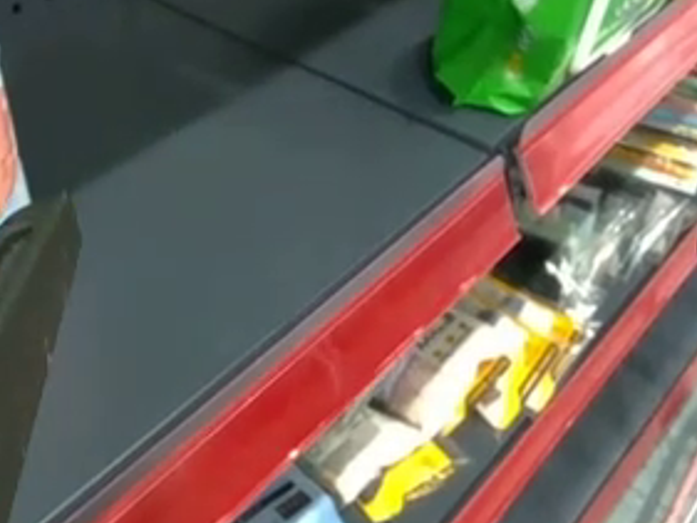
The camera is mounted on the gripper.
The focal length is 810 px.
| more remote of the spot at pixel (182, 95) and the spot at pixel (368, 197) | The spot at pixel (182, 95) |
| real distance the spot at pixel (90, 194) to the spot at pixel (584, 199) | 0.651 m |
| the spot at pixel (584, 199) to the spot at pixel (430, 390) depth separation | 0.175 m |
| range to the spot at pixel (584, 380) | 0.802 m |
| the spot at pixel (492, 30) range from camera | 0.399 m |
| the spot at pixel (90, 194) range from camera | 0.375 m |
